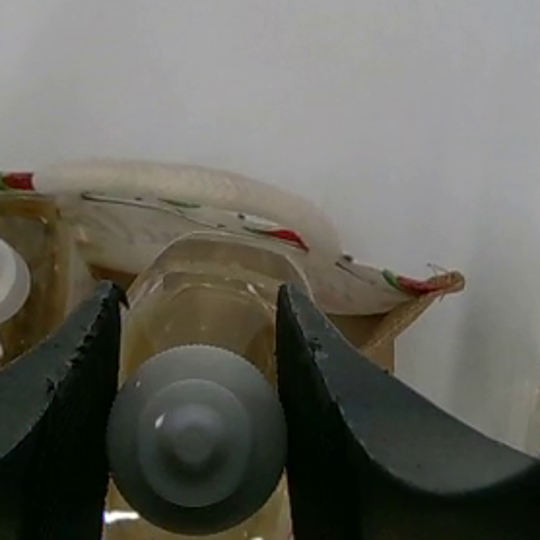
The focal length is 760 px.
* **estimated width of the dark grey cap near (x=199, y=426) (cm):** 3
